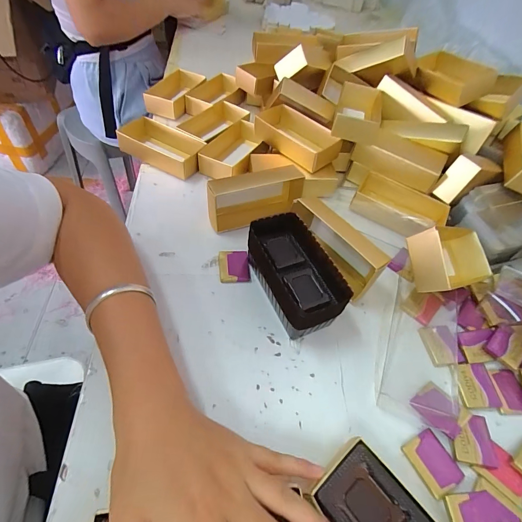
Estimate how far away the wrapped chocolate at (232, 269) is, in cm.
35.4
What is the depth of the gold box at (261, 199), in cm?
38.5
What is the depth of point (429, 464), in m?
0.25
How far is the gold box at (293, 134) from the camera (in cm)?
44.4
